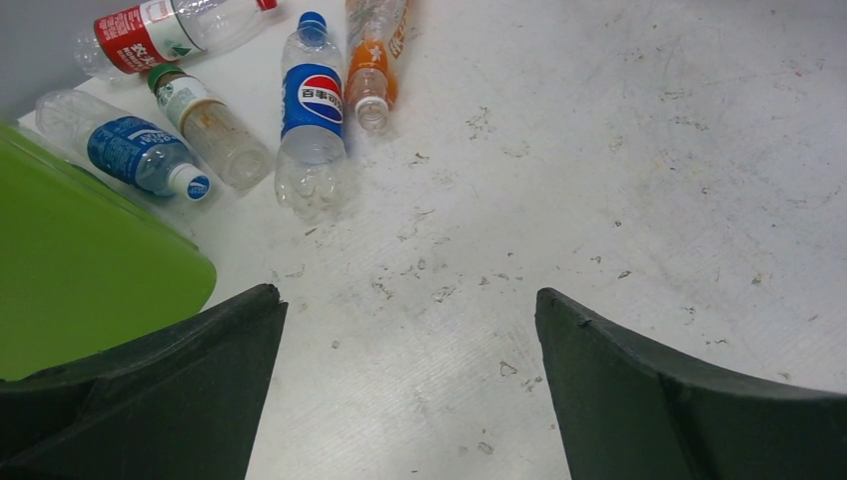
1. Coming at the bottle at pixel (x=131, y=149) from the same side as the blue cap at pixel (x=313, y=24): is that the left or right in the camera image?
right
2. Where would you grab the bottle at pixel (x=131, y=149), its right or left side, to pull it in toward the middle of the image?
right
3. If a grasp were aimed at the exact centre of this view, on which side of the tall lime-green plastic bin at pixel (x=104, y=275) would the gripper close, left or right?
right
